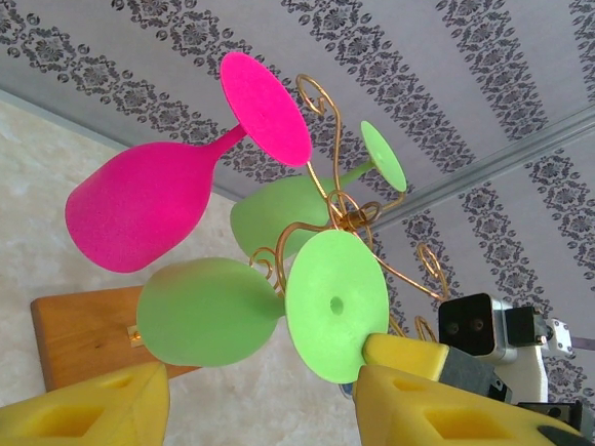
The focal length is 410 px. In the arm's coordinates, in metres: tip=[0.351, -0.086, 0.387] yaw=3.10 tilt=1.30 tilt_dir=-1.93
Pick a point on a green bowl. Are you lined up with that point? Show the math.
Green bowl: pixel (205, 313)
Where the gripper would land if lowered straight down: left of the picture
Gap right in the picture ≈ 0.074 m
Gap up in the picture ≈ 0.092 m
Picture right, in the arm's axes = (cos(yaw), sin(yaw)) = (cos(3.10), sin(3.10)) = (-0.999, 0.042)
Picture up, in the arm's axes = (-sin(yaw), cos(yaw)) = (-0.042, -0.999)
Move = gap right · picture right + gap up · picture up = 0.074 · (-0.999, 0.042) + 0.092 · (-0.042, -0.999) = (-0.078, -0.089) m
Goal = tip + move = (0.351, -0.086) + (-0.078, -0.089) = (0.273, -0.175) m
Length of the move = √((-0.078)² + (-0.089)²) = 0.118 m
Lined up (within 0.02 m)? 0.118 ≥ 0.02, so no
